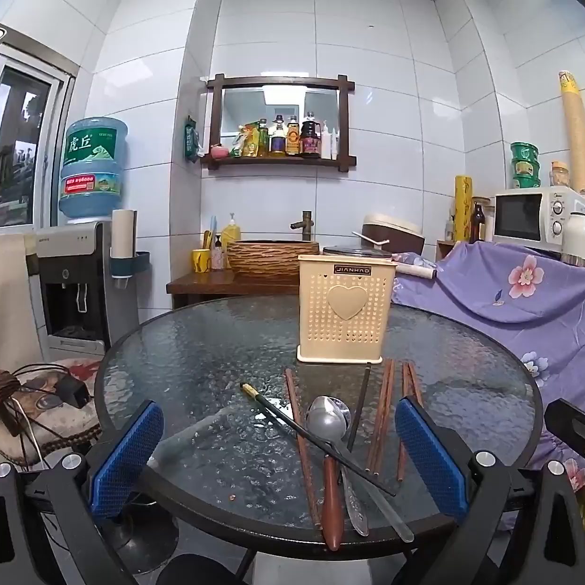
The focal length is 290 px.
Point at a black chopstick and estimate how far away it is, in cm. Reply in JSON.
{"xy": [326, 447], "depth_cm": 24.1}
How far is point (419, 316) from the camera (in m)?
0.698
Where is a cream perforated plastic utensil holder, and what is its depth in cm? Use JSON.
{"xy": [345, 294], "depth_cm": 40.0}
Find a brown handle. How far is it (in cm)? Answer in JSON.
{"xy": [331, 505], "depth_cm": 17.9}
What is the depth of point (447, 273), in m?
0.992
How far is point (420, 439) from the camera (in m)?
0.088
